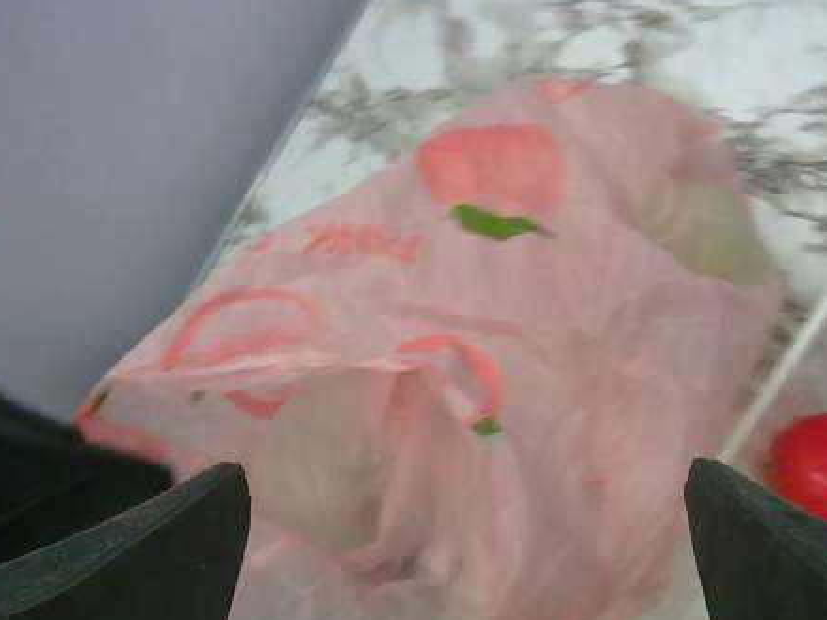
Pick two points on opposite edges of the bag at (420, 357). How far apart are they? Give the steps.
Real size ≈ 23.6 cm
Opposite edges: (293, 218), (648, 606)
Size in pixels = √((648 - 293)² + (606 - 218)²) = 526 px
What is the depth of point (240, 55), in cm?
68.6
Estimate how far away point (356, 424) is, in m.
0.35
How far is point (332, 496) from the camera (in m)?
0.37
